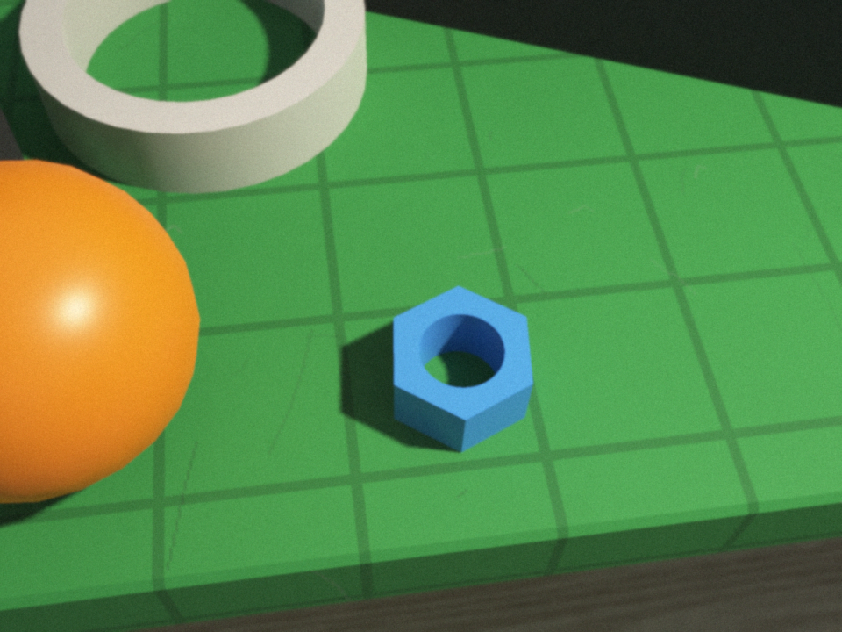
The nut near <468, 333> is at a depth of 0.240 m.
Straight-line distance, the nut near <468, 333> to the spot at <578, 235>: 0.051 m.
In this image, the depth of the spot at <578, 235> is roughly 0.269 m.
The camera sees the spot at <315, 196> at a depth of 0.275 m.
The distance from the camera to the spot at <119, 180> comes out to 0.276 m.
